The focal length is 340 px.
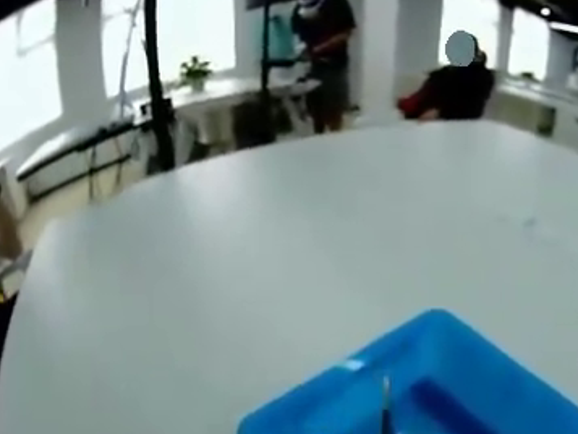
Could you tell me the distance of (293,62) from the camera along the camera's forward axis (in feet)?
5.417

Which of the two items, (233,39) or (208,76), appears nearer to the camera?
(208,76)

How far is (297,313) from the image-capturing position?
0.831ft

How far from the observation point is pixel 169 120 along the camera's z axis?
775 millimetres

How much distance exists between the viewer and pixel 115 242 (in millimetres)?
404

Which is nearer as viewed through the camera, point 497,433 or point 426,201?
point 497,433

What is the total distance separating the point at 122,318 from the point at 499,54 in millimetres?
5951

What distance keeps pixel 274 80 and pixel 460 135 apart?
67.51 inches

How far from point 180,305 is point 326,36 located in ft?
7.619

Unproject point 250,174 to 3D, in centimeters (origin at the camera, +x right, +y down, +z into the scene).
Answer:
(-6.3, -6.8, 54.5)

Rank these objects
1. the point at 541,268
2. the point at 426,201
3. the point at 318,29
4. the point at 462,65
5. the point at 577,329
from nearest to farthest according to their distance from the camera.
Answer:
the point at 577,329
the point at 541,268
the point at 426,201
the point at 462,65
the point at 318,29

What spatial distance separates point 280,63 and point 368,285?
63.40 inches

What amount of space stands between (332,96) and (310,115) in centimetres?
21.9

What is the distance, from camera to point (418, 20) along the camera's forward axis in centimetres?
340.4

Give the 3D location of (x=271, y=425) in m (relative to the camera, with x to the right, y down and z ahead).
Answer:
(-0.012, 0.084, 0.123)

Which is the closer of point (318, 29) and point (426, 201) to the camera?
point (426, 201)

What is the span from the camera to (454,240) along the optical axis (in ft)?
1.046

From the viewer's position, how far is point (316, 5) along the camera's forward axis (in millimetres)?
2050

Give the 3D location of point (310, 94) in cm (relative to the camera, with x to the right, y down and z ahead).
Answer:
(10.8, -87.3, 235.3)

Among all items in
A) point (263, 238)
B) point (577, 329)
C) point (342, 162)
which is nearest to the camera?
point (577, 329)

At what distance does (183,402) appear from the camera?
0.631 ft

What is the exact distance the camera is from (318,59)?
2.193 metres

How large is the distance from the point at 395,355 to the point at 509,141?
73.5cm
